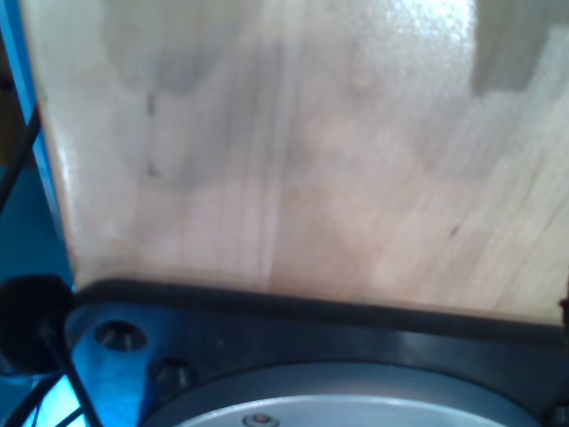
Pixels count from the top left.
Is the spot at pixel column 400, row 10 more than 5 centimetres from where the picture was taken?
yes
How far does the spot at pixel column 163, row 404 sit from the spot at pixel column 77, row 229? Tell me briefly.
Estimated: 5.0 centimetres.
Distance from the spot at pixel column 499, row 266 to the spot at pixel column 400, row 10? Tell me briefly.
Around 6.2 centimetres, point to point.
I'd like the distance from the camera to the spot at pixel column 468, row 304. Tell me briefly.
Close to 13.6 centimetres.
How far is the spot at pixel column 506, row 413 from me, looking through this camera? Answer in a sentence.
The spot at pixel column 506, row 413 sits about 14.2 centimetres away.
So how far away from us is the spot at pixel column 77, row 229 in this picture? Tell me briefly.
Close to 12.4 centimetres.
